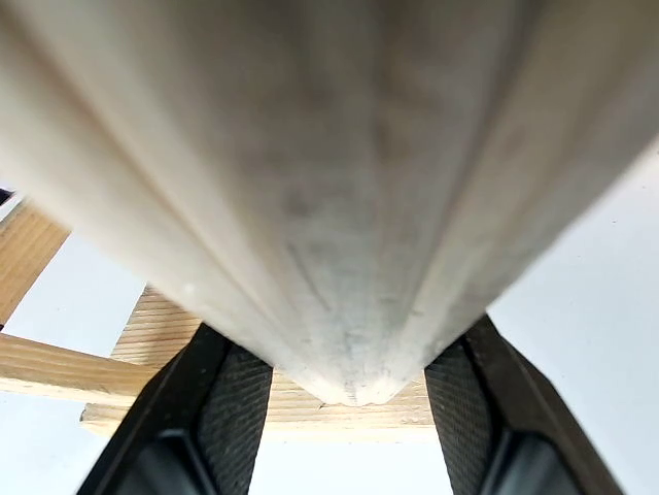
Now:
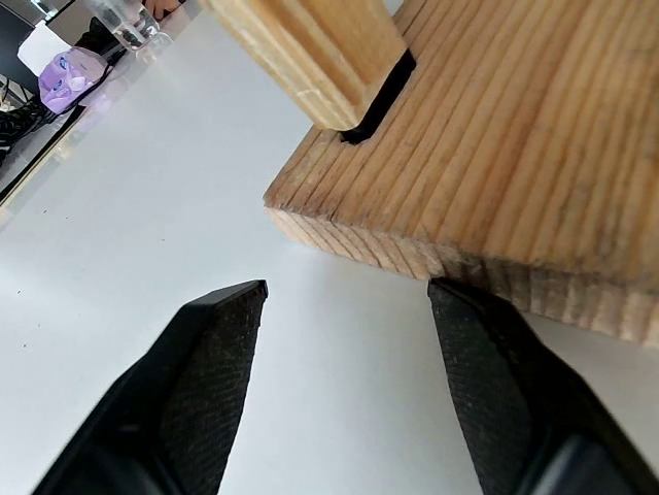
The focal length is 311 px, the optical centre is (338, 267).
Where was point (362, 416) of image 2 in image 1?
out of view
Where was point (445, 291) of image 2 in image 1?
on the gripper
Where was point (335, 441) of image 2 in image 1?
out of view
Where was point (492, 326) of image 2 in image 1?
on the gripper
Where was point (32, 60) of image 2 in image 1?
out of view
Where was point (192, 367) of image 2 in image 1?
on the gripper
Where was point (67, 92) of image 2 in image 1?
out of view
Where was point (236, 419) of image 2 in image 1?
on the gripper
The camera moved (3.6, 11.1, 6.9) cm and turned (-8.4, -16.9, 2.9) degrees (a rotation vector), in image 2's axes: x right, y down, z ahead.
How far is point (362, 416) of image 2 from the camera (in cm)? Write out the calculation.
Match in image 1: out of view, so can't triangulate
Estimated depth ≈ 9.1 cm
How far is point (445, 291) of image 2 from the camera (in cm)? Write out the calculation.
Match in image 1: it moves with the camera, so can't triangulate
Estimated depth ≈ 8.3 cm
